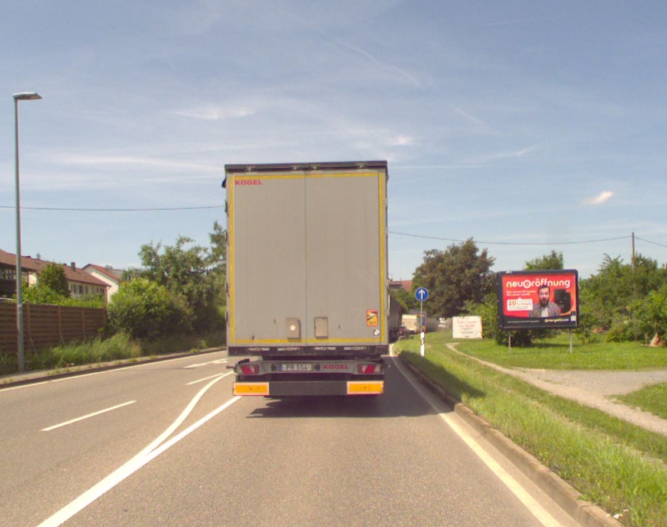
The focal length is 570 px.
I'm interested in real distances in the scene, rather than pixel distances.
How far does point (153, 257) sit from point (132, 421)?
2548cm

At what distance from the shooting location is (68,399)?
1116cm

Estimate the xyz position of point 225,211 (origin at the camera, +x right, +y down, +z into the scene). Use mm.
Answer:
(-1705, -785, 9103)

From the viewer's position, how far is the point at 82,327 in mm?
21306

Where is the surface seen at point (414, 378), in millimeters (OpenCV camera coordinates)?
(2134, 3034, 15016)

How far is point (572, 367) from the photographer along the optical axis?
22338 mm

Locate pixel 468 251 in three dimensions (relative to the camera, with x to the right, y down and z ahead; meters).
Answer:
(11.80, -0.90, 51.02)

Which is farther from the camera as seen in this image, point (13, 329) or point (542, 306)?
point (542, 306)

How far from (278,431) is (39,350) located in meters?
13.4

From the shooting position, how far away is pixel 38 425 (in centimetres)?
852

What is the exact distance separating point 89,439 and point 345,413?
12.3ft

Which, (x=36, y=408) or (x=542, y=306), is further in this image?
(x=542, y=306)

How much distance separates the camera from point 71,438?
7406 millimetres

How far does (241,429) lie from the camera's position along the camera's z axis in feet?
26.1

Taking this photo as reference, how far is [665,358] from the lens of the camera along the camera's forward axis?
76.7 feet

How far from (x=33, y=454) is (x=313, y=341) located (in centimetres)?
411

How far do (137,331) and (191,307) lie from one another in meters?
6.92

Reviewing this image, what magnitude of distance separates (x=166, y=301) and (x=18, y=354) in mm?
10328

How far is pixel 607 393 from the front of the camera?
1385cm

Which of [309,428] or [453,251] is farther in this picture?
[453,251]

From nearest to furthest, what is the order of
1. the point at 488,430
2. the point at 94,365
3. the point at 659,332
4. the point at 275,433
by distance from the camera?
the point at 488,430
the point at 275,433
the point at 94,365
the point at 659,332

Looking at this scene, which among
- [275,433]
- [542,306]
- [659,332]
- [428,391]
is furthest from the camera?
[659,332]

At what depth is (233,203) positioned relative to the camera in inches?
361
